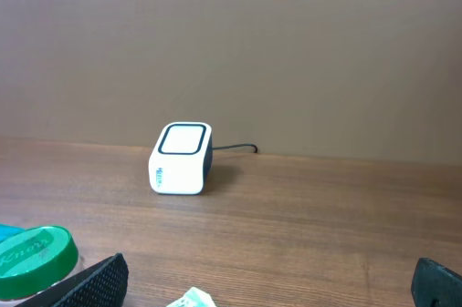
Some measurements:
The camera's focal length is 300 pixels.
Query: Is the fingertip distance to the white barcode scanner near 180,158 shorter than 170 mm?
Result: no
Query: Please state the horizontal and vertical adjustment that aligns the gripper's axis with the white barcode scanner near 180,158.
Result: left by 148 mm; down by 122 mm
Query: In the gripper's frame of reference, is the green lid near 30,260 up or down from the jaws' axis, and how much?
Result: down by 102 mm
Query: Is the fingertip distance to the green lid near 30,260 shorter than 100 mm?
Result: no
